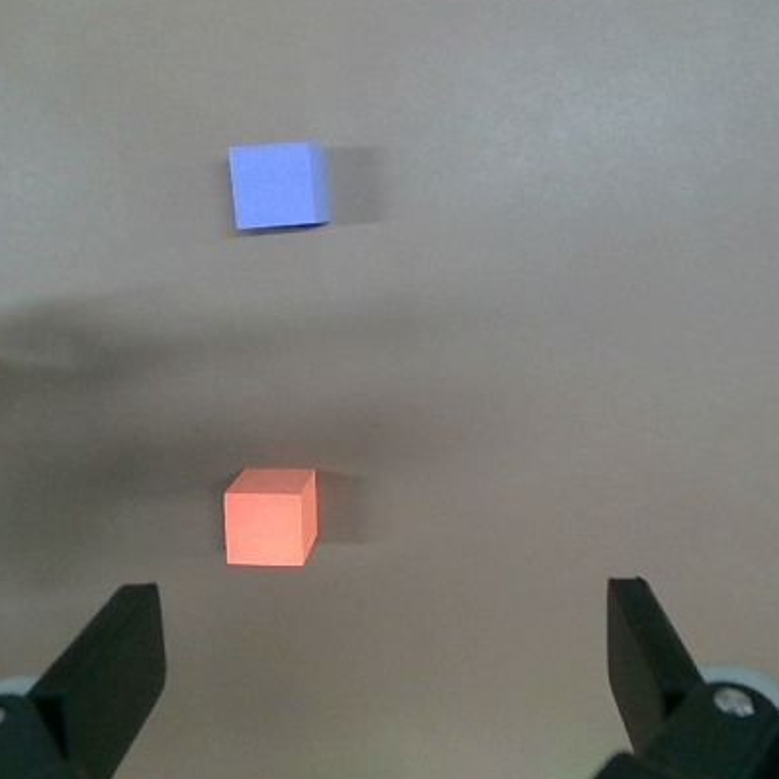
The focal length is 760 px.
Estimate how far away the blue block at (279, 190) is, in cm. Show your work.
Real size ≈ 5.9 cm
Endpoints: (276, 143), (282, 225)
Size in pixels = sqrt((282 - 276)^2 + (225 - 143)^2) = 82 px
Distance from the camera = focal length * real size / size in pixels = 760 * 5.9 / 82 = 54.7 cm
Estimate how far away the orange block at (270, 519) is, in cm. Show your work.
Real size ≈ 7.6 cm
Endpoints: (270, 470), (270, 564)
Size in pixels = 564 - 470 = 94 px
Distance from the camera = focal length * real size / size in pixels = 760 * 7.6 / 94 = 61.4 cm
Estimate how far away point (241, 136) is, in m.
0.61
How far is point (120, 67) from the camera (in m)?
0.60
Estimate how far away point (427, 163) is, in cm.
60.5
